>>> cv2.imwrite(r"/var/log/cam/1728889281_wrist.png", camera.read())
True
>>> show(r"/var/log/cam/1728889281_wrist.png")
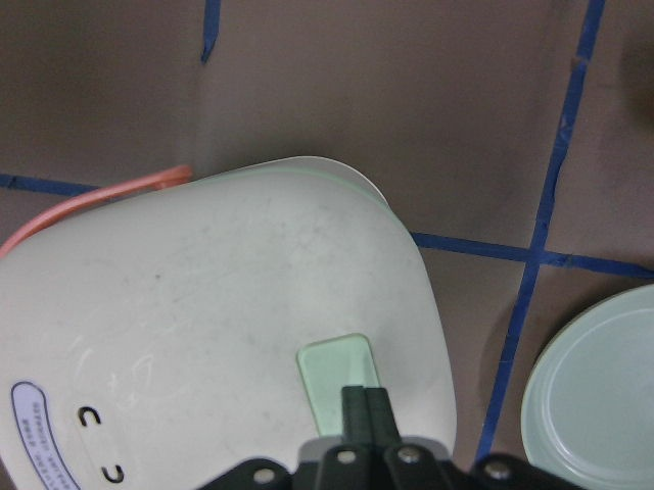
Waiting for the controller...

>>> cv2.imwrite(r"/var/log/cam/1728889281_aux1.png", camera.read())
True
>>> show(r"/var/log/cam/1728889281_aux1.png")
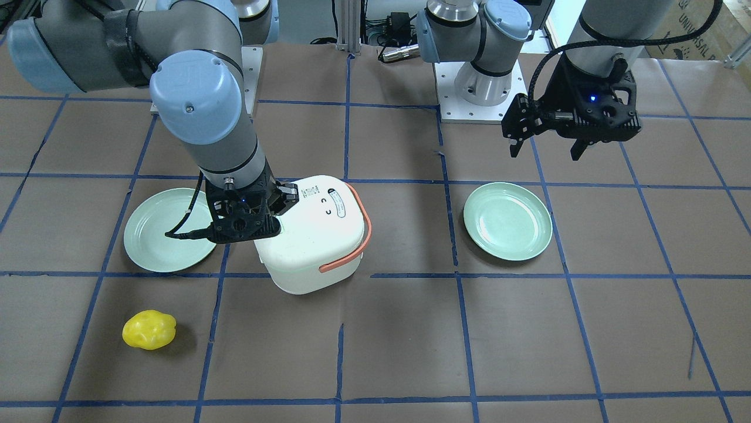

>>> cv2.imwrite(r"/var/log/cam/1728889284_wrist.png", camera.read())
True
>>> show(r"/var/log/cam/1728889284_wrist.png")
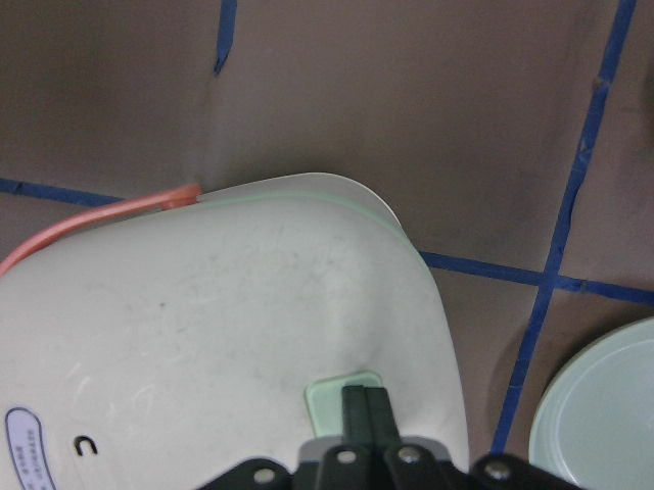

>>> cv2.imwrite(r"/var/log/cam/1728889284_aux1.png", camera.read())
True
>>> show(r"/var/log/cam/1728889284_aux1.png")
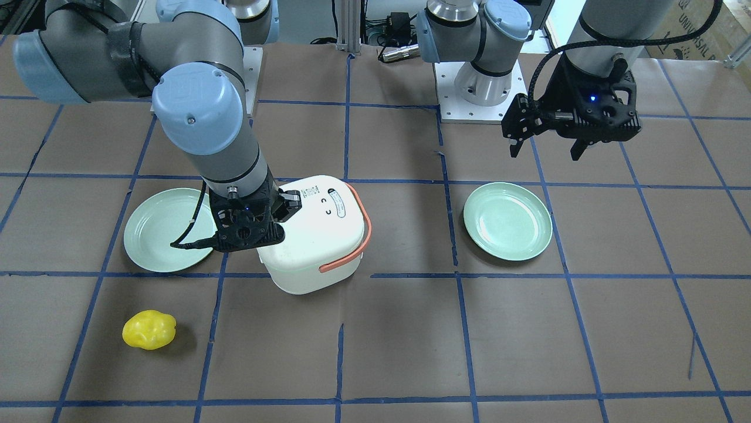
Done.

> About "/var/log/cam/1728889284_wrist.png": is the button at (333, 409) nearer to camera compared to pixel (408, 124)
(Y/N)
Y.
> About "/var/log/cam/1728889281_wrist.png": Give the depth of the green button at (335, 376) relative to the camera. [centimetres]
16.5
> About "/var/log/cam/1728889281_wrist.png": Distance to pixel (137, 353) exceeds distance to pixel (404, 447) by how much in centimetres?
4.9
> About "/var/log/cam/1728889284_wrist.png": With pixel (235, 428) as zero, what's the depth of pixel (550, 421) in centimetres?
18.3
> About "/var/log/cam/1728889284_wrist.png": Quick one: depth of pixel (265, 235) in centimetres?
15.2
